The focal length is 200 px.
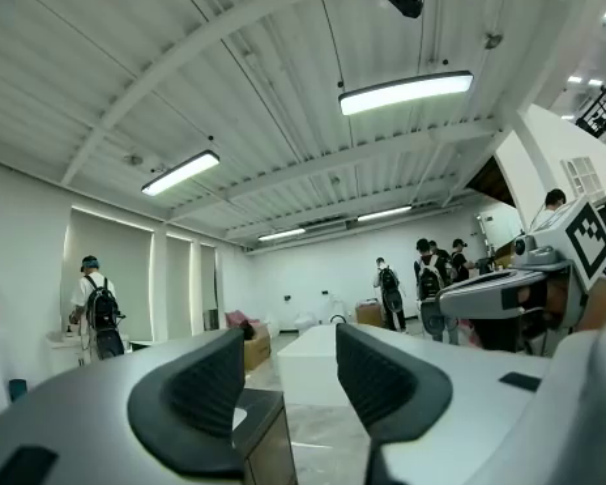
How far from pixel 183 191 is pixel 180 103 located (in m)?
1.633

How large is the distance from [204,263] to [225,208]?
5.175ft

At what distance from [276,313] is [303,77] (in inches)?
199.42

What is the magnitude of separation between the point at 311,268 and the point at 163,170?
401.3 cm

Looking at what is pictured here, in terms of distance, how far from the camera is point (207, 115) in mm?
1471

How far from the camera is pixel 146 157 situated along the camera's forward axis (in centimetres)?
143.7

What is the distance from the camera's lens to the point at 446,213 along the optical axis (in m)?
4.483

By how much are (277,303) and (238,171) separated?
375.9 cm

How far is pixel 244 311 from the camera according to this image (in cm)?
501.7

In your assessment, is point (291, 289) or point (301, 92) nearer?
point (301, 92)

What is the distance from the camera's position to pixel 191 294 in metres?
3.629

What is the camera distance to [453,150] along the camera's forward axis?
8.263ft

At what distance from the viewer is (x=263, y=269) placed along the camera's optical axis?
17.538 feet

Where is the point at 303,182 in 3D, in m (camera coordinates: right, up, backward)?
(0.016, 0.949, -3.021)

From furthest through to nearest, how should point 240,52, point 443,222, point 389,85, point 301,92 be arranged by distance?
point 443,222 → point 301,92 → point 389,85 → point 240,52

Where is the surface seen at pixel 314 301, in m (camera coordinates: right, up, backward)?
(0.294, -1.515, -4.981)

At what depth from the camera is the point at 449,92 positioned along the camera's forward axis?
1160mm

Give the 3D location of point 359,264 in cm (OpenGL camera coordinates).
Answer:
(141.4, -55.6, -483.2)

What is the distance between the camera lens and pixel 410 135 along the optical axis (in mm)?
2107

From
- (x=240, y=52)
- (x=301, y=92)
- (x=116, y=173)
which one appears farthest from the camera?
(x=116, y=173)

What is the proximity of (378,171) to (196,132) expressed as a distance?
2662 mm

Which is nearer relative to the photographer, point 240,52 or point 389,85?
point 240,52

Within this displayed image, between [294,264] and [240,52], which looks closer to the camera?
[240,52]
